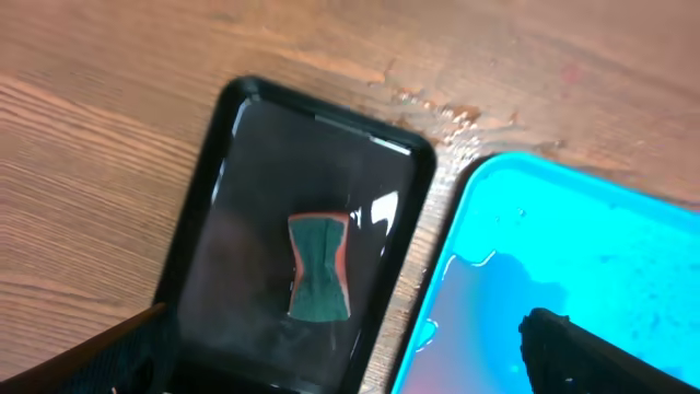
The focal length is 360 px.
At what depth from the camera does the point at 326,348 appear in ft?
1.091

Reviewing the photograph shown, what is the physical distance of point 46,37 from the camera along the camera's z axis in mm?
314

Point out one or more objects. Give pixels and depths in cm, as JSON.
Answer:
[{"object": "turquoise tray", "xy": [592, 252], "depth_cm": 34.1}, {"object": "black tray", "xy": [219, 197], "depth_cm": 32.2}]

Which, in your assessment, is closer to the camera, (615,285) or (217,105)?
(217,105)

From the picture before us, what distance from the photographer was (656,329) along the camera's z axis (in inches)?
13.66

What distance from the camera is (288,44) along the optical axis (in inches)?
12.76

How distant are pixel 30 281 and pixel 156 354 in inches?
13.57

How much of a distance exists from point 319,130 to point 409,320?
0.197m

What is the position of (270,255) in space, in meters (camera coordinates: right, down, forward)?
(-0.074, 0.053, 0.327)

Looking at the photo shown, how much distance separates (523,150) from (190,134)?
311 mm

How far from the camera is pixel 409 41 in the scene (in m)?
0.329

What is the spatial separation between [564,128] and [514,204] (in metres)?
0.088

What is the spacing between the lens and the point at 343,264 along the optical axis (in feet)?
1.038

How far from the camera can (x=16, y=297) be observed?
0.321 meters

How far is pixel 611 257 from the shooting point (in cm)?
34.2

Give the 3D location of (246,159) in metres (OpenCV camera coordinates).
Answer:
(-0.095, -0.035, 0.322)
